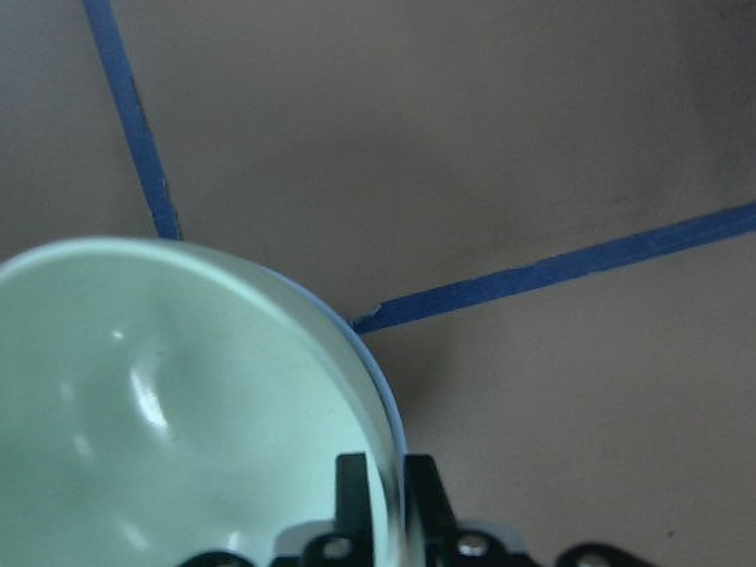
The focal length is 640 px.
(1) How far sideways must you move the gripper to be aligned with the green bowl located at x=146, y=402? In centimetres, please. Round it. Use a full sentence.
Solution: The side-to-side move that centers the gripper on the green bowl located at x=146, y=402 is 7 cm to the left.
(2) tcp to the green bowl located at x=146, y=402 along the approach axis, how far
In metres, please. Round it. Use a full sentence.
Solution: Depth-wise, along the approach, the green bowl located at x=146, y=402 lies in front of the fingers by 0.03 m.
